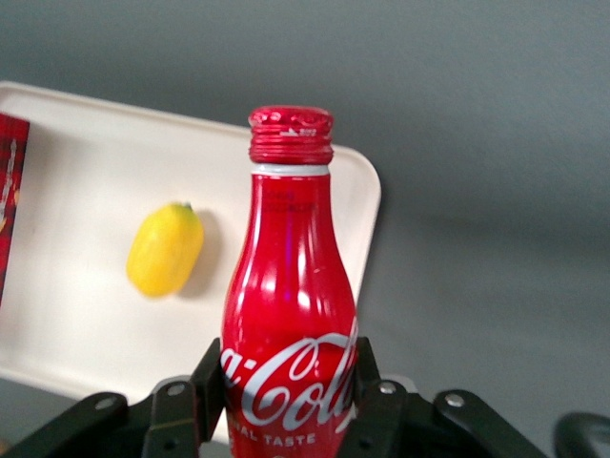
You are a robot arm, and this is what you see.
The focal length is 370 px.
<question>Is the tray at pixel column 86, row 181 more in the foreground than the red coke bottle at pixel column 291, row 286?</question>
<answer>no</answer>
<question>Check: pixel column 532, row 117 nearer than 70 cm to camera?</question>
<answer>yes</answer>
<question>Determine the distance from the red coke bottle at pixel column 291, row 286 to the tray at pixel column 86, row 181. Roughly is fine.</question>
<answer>31 cm</answer>
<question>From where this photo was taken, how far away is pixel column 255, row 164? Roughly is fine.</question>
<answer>12 cm</answer>
